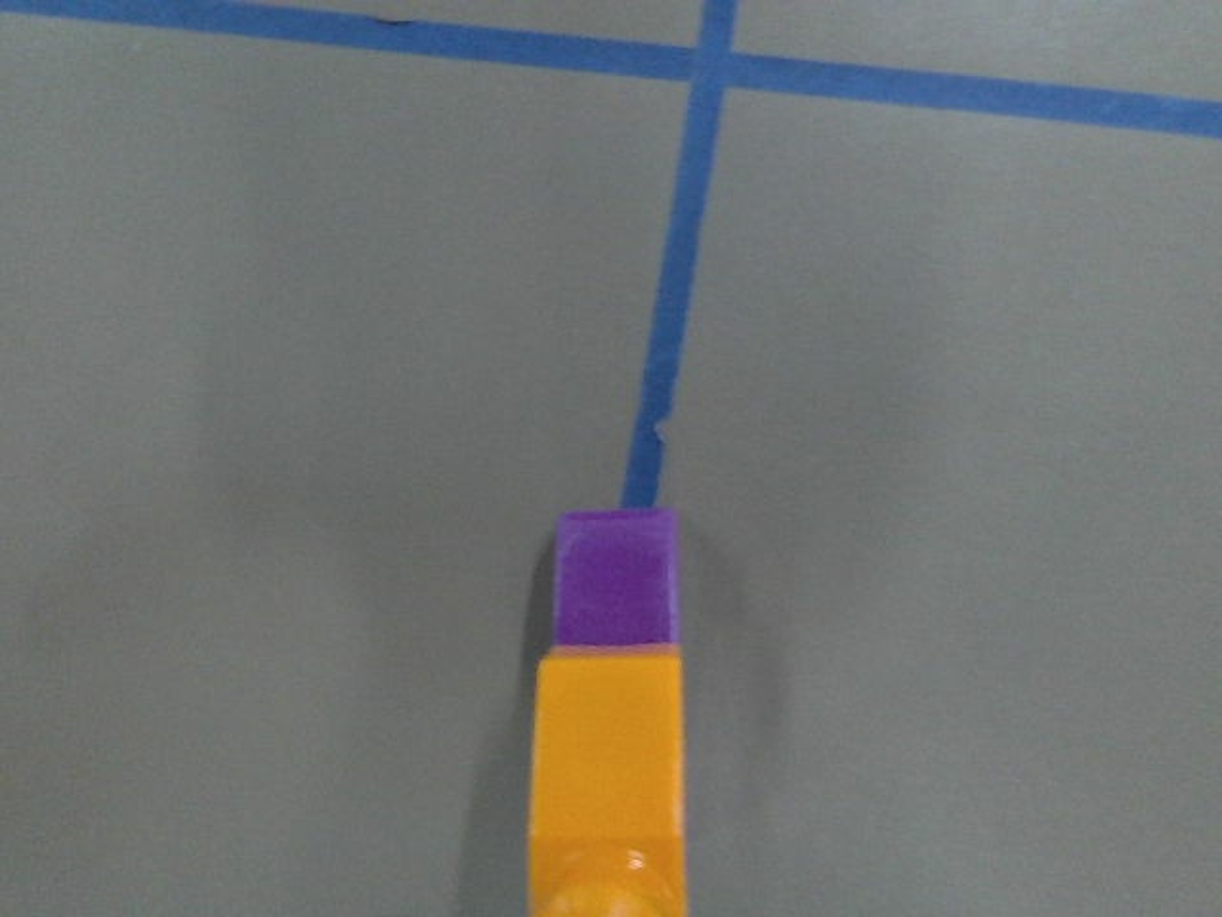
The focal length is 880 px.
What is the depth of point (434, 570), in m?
0.27
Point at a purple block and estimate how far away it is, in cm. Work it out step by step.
Pixel: (617, 554)
Edge pixels: (557, 578), (677, 576)
Span in pixels = sqrt((677 - 557)^2 + (578 - 576)^2) = 120 px
Physical span ≈ 3.2 cm
Distance = focal length * physical span / span in pixels = 880 * 3.2 / 120 = 23.5 cm
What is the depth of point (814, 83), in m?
0.26
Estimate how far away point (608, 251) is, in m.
0.27
